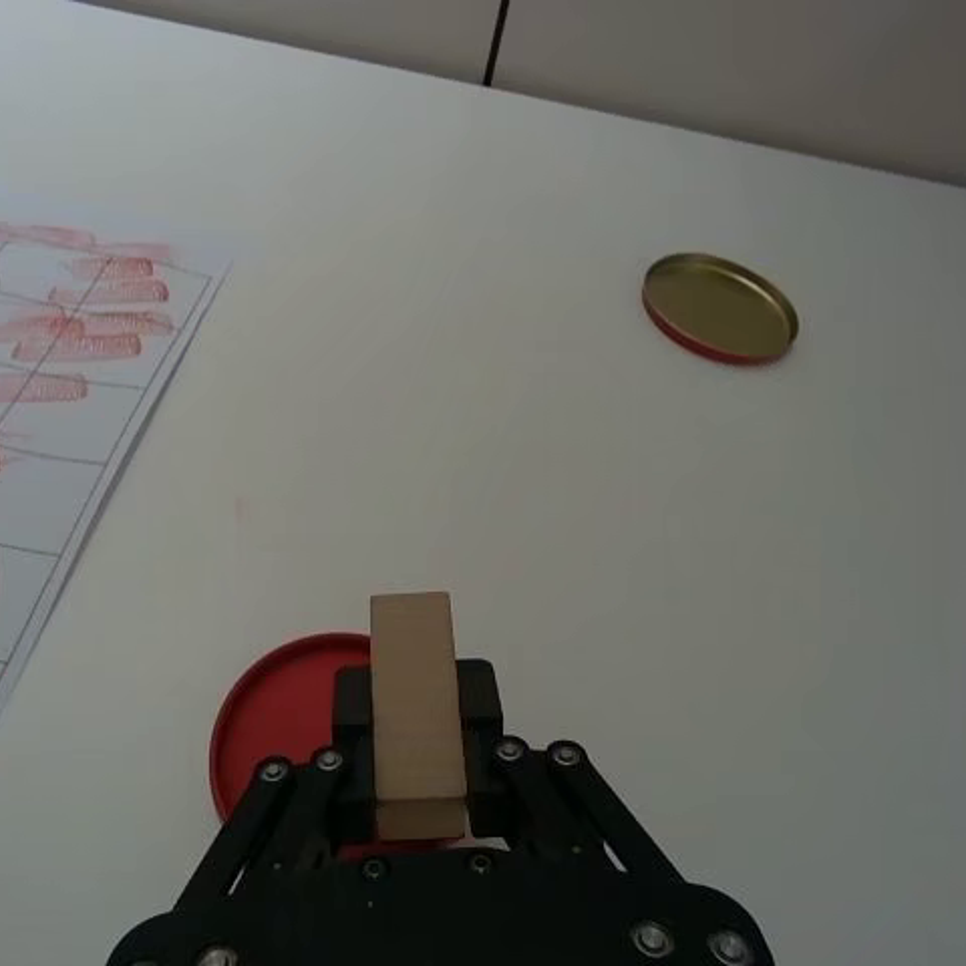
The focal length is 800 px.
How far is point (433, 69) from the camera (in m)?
0.417
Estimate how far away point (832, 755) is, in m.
0.224
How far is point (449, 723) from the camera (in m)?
0.156
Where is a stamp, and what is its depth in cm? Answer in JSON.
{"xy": [415, 649], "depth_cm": 16.5}
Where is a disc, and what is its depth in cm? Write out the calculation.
Pixel: (721, 308)
Edges: (645, 280), (793, 339)
Apparent size = √((793 − 645)² + (339 − 280)²) = 159 px
Physical size ≈ 6.3 cm
Depth = focal length × physical size ÷ apparent size = 800 × 6.3 ÷ 159 = 31.7 cm
